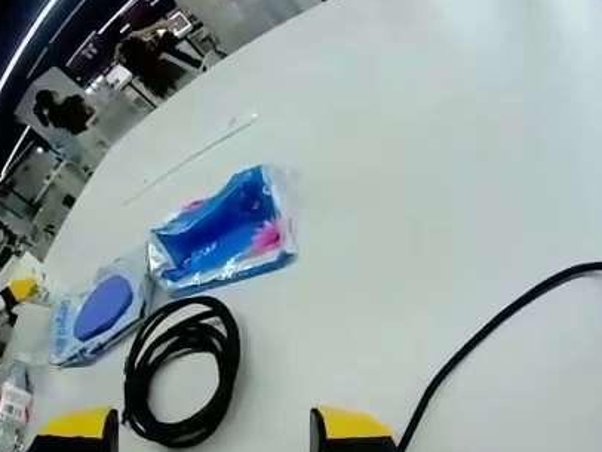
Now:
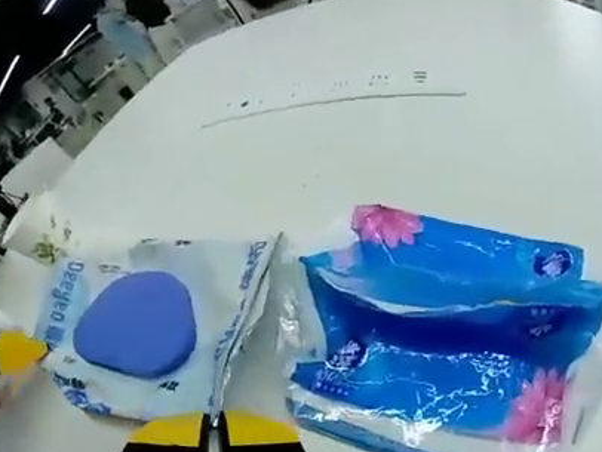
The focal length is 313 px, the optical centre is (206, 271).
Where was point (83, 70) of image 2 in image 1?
[24, 188]
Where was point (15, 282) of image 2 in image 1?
[23, 350]
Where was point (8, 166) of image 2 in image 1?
out of view
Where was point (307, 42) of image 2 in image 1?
[180, 122]
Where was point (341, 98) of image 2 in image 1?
[192, 157]
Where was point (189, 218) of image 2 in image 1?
[123, 253]
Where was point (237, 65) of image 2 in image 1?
[141, 156]
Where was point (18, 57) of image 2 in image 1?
out of view
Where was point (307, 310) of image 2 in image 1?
[161, 249]
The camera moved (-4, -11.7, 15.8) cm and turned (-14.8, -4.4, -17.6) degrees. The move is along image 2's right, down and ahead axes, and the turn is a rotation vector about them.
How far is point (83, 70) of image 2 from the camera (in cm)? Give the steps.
Same point in image 1: (24, 188)
Lens distortion: too large to triangulate
Estimated depth ≈ 393.6 cm
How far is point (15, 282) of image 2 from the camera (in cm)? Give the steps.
Same point in image 1: (23, 350)
Lens distortion: too large to triangulate
Estimated depth ≈ 43.7 cm
